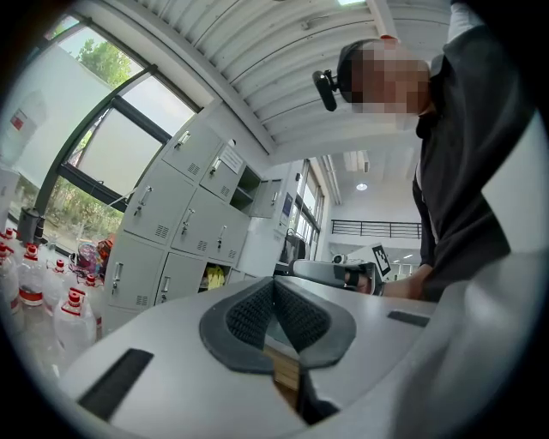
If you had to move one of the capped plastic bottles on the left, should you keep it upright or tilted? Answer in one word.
Upright
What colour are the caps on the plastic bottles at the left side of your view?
The bottle caps are red.
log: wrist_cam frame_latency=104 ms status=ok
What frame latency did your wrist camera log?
104 ms
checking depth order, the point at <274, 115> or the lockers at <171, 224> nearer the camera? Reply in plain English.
The lockers at <171, 224> sits closer.
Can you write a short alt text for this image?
Fisheye view from a gripper showing a person in a dark top beside a wall of metal cabinets, with plastic bottles near a window.
